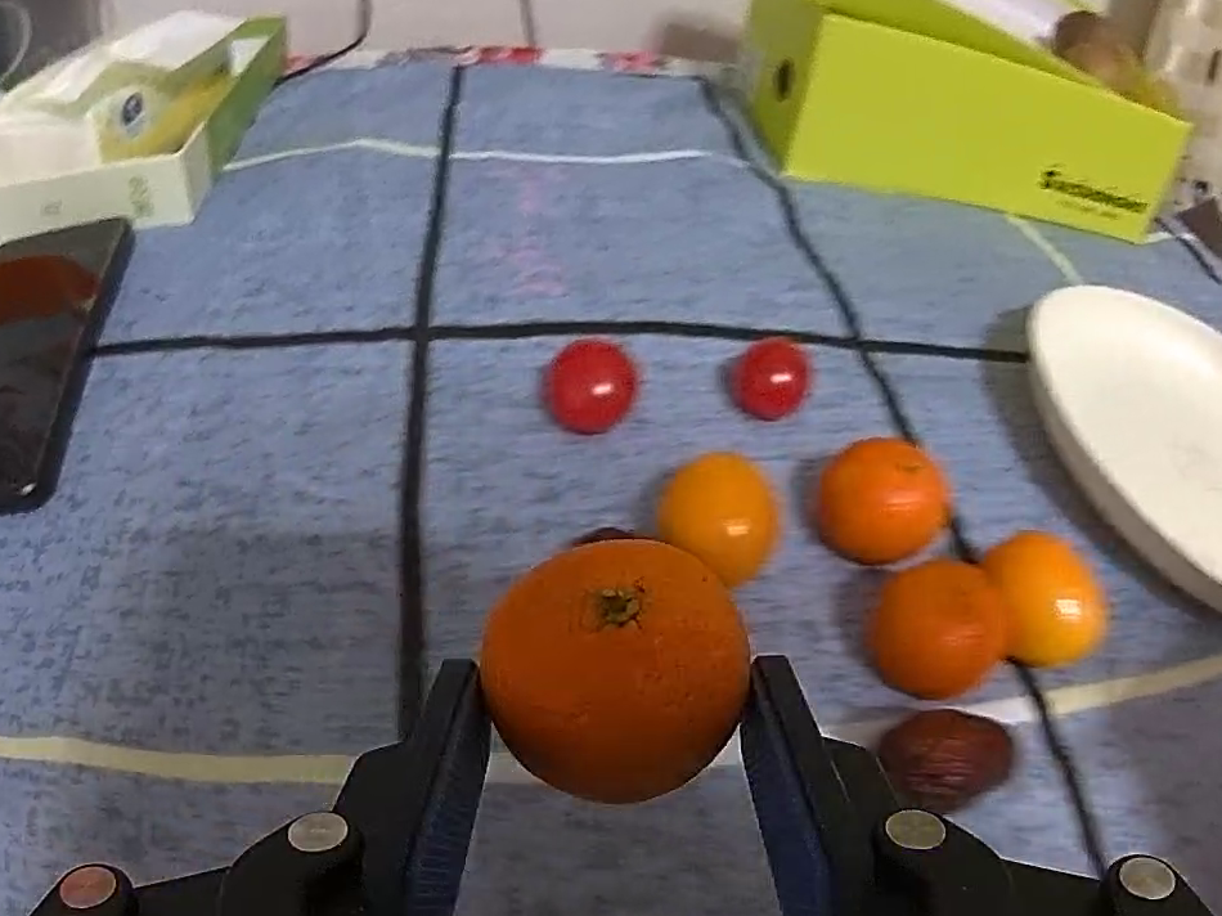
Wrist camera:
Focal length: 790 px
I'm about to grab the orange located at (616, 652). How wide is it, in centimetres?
Around 3.8 centimetres, I'd say.
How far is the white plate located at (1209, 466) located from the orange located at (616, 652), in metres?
That's roughly 0.298 metres.
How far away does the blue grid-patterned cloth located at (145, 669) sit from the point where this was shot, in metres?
I'd say 0.168 metres.
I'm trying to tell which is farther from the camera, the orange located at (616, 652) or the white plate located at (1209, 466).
Probably the white plate.
